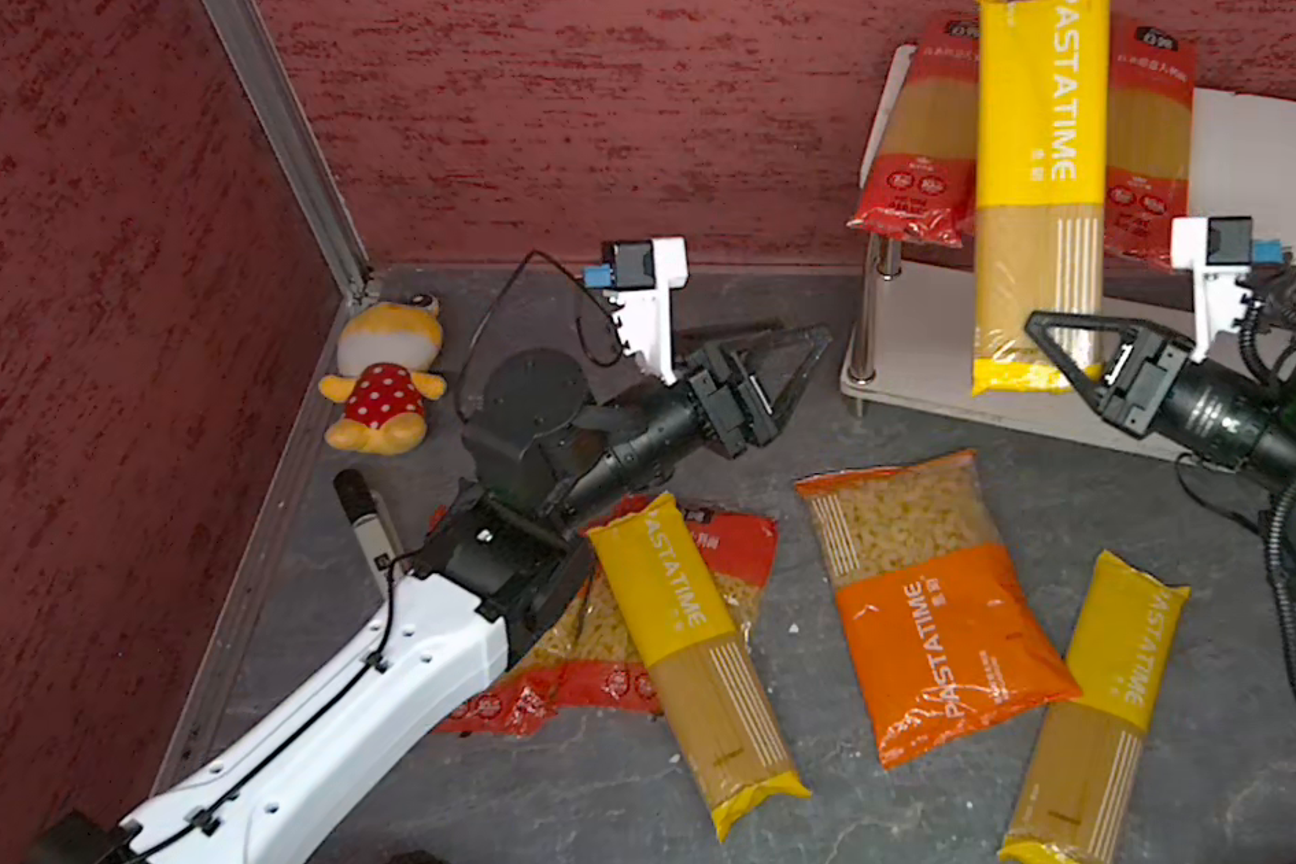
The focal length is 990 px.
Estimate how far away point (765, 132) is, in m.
1.100
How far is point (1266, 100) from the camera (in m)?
0.906
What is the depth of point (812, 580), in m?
0.970
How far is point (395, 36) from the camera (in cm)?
101.7
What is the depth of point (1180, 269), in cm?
61.9
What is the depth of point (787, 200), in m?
1.175
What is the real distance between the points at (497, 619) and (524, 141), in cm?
71.4
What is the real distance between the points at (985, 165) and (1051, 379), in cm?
15.2
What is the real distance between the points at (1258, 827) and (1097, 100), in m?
0.620
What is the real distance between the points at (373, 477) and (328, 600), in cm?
13.6
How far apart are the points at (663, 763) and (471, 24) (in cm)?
73.4
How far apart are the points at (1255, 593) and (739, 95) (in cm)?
72.6
